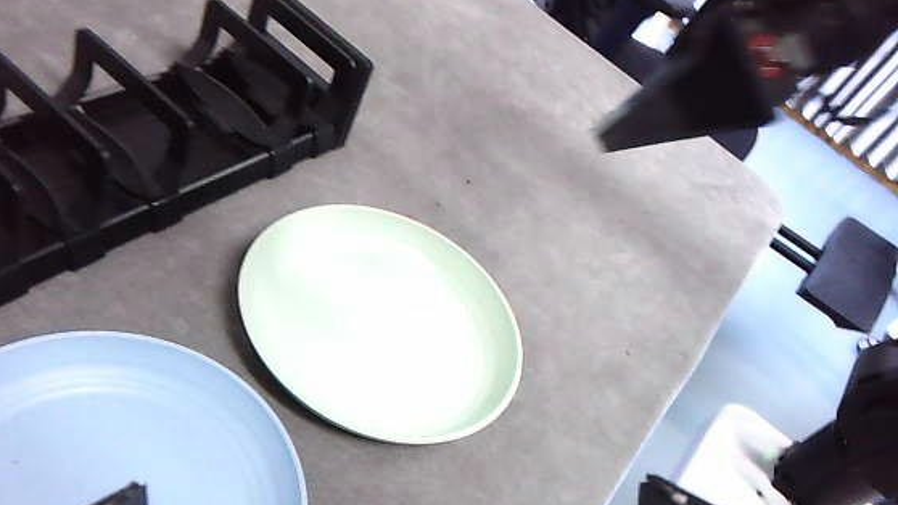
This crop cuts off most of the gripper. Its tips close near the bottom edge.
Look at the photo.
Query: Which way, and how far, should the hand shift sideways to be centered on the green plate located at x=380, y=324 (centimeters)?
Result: 1 cm left
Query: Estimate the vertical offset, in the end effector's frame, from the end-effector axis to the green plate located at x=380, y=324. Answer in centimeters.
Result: 9 cm down
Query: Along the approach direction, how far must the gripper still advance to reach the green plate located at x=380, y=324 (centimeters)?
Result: 37 cm
